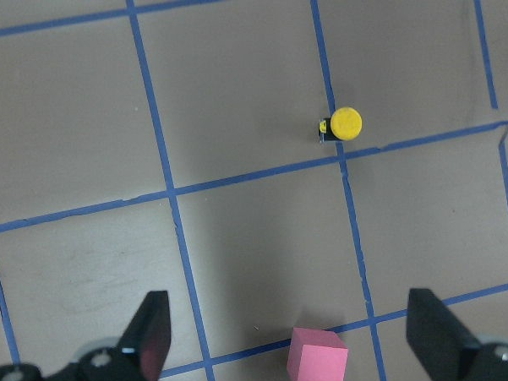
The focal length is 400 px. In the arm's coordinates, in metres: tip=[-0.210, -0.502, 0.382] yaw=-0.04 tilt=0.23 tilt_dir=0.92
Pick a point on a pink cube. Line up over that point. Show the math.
Pink cube: at (317, 356)
Spot straight below the gripper: (236, 226)
Offset right in the image ~ 0.095 m
Offset up in the image ~ -0.160 m
Image right, in the arm's axes = (cos(yaw), sin(yaw)) = (cos(-0.04), sin(-0.04)) = (0.999, -0.040)
Image up, in the arm's axes = (-sin(yaw), cos(yaw)) = (0.040, 0.999)
Move = offset right * image right + offset up * image up = 0.095 * (0.999, -0.040) + (-0.160) * (0.040, 0.999) = (0.089, -0.164) m
Target = tip + move = (-0.210, -0.502) + (0.089, -0.164) = (-0.121, -0.666) m
Length of the move = sqrt(0.089**2 + (-0.164)**2) = 0.187 m
Lined up already (within 0.02 m)? 0.187 >= 0.02, so no
